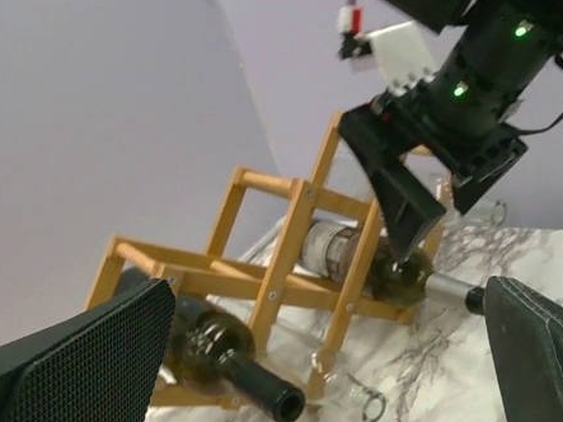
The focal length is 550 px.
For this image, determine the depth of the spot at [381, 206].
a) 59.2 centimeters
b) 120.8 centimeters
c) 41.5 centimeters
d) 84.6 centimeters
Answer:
c
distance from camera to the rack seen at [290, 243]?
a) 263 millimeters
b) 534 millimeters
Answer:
b
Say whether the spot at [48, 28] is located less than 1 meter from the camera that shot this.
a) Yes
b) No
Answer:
a
